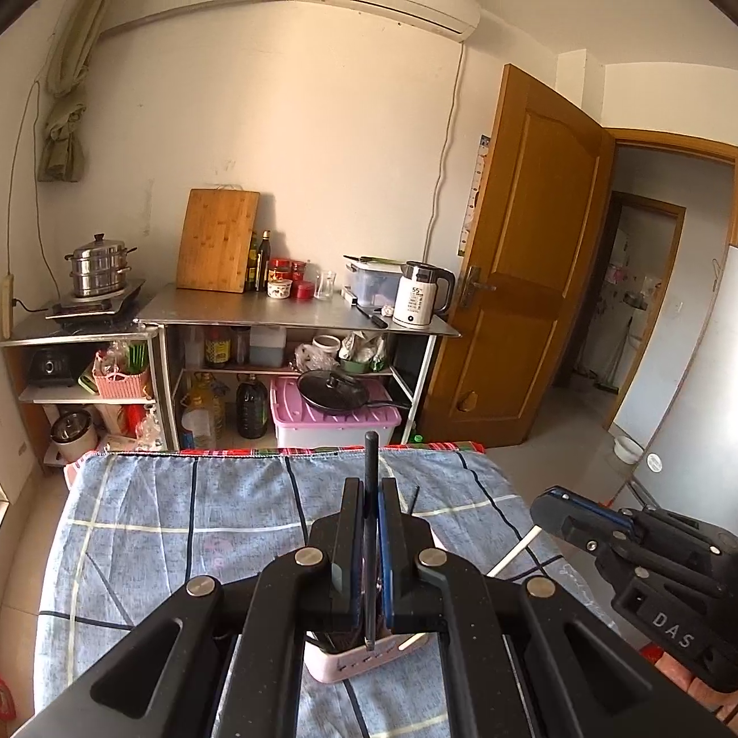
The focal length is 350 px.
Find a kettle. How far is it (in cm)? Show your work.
Pixel: (416, 296)
Opposite edges: (419, 326), (429, 264)
Size in the image = √((429 - 419)² + (326 - 264)²) = 63 px
Real size ≈ 23.5 cm
Depth = focal length · real size / size in the image = 350 · 23.5 / 63 = 130.6 cm
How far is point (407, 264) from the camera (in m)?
1.225
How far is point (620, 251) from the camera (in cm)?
259.7
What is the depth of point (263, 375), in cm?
158.8
